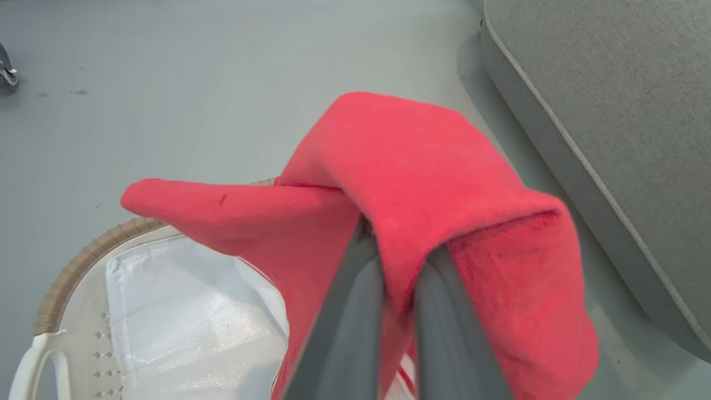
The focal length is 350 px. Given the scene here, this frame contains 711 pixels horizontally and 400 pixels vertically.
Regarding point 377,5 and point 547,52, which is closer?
point 547,52

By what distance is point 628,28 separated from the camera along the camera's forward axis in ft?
0.969

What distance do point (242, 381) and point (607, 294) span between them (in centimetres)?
46.5

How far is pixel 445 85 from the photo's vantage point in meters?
0.550

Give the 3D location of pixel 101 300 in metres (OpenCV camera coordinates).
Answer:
(-0.170, 0.067, 0.249)

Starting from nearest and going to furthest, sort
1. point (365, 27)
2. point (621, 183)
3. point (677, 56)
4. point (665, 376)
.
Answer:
point (677, 56) < point (621, 183) < point (665, 376) < point (365, 27)

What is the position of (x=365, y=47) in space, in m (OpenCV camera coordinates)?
(0.016, -0.249, 0.549)

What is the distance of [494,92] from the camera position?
564 mm

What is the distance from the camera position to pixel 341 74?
517 mm

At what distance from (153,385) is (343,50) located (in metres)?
0.476

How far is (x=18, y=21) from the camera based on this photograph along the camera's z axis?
1.487 ft

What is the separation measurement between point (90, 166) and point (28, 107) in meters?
0.112

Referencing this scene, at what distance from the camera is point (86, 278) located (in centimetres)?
23.4

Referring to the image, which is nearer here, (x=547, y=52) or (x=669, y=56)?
(x=669, y=56)

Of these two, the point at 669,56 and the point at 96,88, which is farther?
the point at 96,88

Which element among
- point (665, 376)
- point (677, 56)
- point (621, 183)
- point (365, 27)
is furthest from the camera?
point (365, 27)

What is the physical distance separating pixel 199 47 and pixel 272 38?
0.104 meters

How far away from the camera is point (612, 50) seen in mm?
314

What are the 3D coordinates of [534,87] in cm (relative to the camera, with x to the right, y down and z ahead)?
(23.1, -14.4, 41.6)

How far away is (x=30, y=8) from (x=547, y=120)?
70.6 centimetres

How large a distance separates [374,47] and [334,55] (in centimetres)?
7.2

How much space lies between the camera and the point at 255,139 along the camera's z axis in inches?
17.81

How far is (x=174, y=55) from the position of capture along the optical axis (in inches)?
18.81
